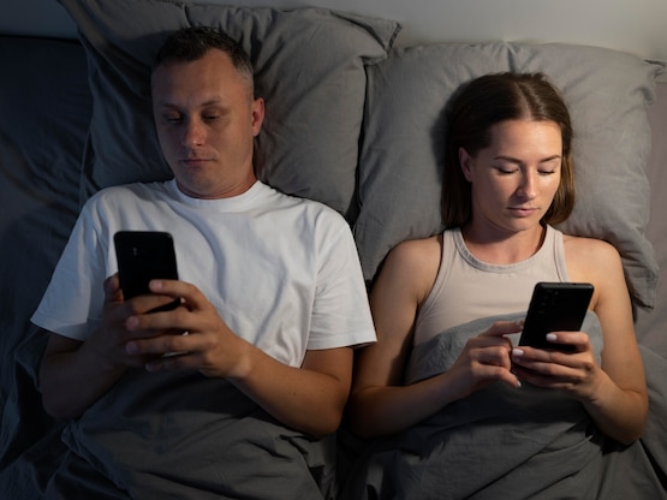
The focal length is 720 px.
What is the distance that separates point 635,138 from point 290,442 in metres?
0.95

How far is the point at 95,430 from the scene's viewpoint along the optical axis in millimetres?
1272

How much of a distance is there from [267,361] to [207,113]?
474mm

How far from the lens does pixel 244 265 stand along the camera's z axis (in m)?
1.36

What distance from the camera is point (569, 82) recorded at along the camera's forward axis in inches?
60.3

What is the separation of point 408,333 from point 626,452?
459 mm

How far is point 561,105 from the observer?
1.43m

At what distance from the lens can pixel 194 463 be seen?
4.03 feet

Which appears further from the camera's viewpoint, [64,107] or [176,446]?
[64,107]

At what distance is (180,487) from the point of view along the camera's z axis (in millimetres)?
1215

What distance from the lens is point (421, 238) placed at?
4.95ft

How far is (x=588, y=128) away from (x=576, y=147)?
1.9 inches

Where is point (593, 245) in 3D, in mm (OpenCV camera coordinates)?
(519, -8, 1437)

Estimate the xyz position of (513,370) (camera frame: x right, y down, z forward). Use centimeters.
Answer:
(31, 21, 123)

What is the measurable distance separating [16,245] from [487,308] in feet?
3.36

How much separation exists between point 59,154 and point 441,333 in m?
0.97

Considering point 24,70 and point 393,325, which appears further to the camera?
point 24,70

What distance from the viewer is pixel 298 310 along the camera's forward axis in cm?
136

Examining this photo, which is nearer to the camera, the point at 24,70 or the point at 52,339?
the point at 52,339

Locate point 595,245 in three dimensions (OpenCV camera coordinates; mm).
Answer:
(523, -8, 1437)

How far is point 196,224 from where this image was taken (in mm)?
1400
